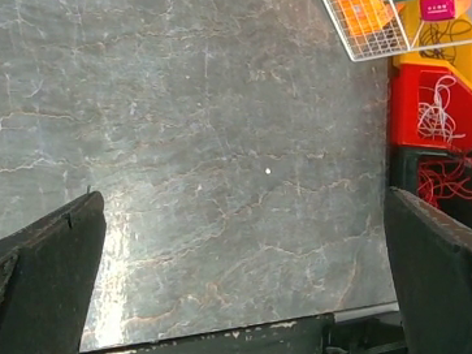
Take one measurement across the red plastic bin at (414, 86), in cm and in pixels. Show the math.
Actual size ≈ 11.8 cm
Edge pixels: (433, 147), (436, 67)
Size in pixels = sqrt((436 - 433)^2 + (147 - 67)^2) = 80 px
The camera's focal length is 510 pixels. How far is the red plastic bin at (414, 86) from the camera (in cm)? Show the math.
Depth = focal length * actual size / size in pixels = 510 * 11.8 / 80 = 75.2 cm
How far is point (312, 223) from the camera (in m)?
0.576
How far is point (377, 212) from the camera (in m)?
0.697
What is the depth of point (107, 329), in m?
0.365
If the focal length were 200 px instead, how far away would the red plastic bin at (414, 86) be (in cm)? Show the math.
Depth = focal length * actual size / size in pixels = 200 * 11.8 / 80 = 29.5 cm
